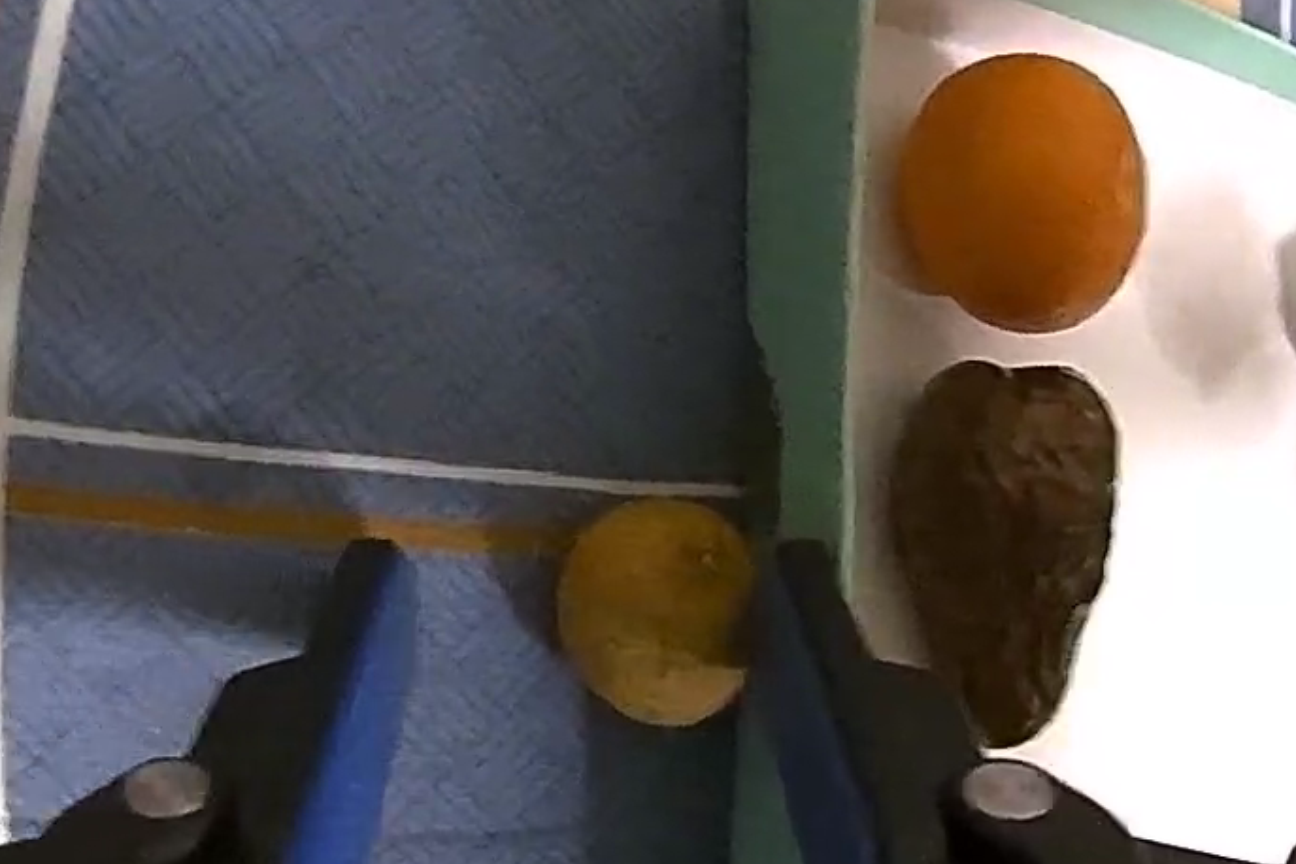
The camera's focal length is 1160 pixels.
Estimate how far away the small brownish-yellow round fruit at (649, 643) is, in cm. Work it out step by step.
True size: about 2.5 cm
Edge pixels: (642, 721), (663, 499)
Size in pixels = sqrt((663 - 642)^2 + (721 - 499)^2) = 223 px
Depth = focal length * true size / size in pixels = 1160 * 2.5 / 223 = 13.0 cm
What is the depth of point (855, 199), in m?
0.13
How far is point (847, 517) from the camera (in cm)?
11.9
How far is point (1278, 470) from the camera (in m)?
0.20
